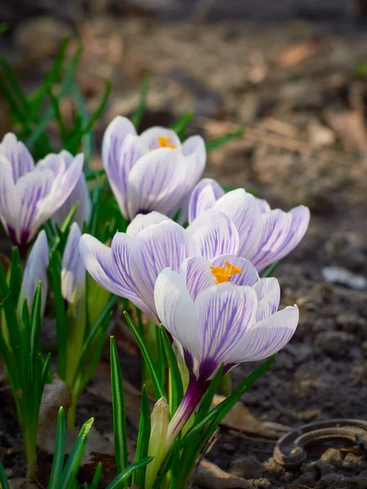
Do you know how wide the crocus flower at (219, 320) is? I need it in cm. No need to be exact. 5 cm
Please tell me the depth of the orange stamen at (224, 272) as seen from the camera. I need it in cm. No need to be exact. 39 cm
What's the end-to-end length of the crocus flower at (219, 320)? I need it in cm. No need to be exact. 7 cm
